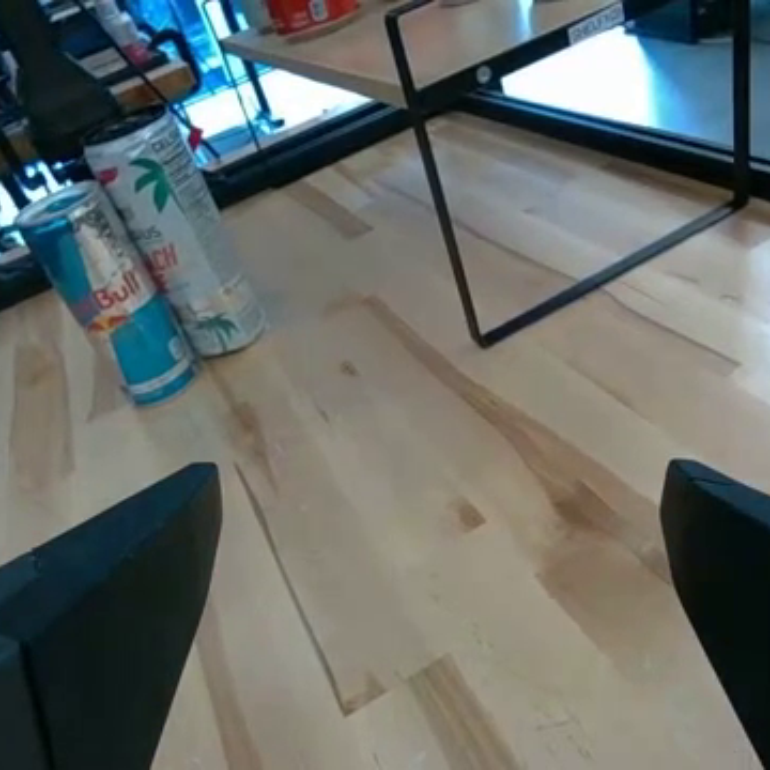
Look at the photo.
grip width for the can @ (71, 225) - 5.0 cm.
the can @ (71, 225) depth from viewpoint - 39.3 cm.
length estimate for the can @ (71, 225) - 13.8 cm.
